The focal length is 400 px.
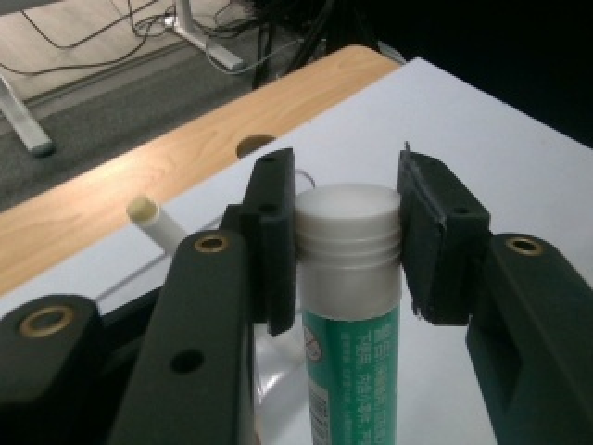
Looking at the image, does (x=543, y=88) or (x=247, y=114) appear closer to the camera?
(x=247, y=114)

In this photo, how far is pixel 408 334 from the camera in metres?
0.273

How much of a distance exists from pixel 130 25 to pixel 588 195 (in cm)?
193.9

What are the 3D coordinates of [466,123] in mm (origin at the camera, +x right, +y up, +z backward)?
(184, 108, -426)

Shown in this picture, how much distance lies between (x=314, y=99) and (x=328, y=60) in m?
0.093

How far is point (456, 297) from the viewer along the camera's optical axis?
0.085 meters

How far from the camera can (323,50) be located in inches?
62.95

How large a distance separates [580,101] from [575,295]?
1034mm

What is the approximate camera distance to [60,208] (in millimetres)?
362

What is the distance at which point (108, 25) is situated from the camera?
1788 millimetres

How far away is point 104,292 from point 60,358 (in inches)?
10.14

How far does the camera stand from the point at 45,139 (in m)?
1.269

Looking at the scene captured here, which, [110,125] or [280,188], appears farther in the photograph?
[110,125]

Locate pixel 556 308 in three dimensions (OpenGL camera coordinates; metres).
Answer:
(0.041, -0.014, -0.061)

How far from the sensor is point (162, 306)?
0.064 meters

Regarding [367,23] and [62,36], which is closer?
[367,23]

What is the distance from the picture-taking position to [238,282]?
0.230 ft
